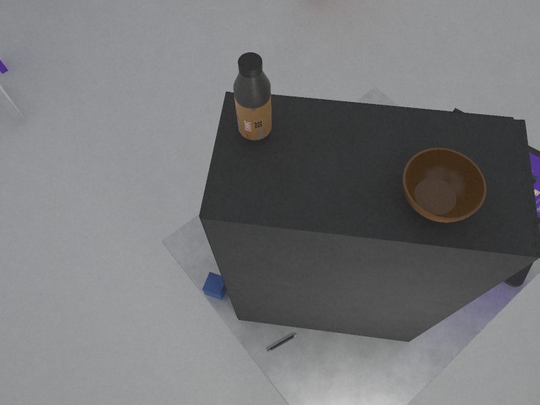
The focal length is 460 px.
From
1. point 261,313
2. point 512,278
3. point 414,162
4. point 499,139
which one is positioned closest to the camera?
point 414,162

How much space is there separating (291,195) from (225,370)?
155.3cm

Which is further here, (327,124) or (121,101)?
(121,101)

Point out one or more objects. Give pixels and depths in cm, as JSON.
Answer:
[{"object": "cube", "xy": [214, 286], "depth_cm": 123.5}, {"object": "bowl", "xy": [443, 185], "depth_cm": 65.1}, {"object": "bottle", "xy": [253, 100], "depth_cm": 59.5}]

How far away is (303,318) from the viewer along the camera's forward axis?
44.21 inches

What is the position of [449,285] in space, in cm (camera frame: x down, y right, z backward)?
(13.5, 29.3, -75.5)

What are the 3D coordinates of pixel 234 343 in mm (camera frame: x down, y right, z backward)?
(624, -156, -2050)

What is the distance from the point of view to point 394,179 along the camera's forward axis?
66.1 cm

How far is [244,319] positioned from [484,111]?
2016 millimetres

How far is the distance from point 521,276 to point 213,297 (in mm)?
850

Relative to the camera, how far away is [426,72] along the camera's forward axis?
2699 millimetres

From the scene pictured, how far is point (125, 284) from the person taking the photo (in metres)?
2.174

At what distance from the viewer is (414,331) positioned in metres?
1.092

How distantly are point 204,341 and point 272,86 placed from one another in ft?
4.782

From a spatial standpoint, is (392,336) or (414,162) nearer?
(414,162)

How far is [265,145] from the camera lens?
690mm

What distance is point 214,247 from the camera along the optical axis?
29.02 inches

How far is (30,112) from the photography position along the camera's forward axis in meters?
2.617
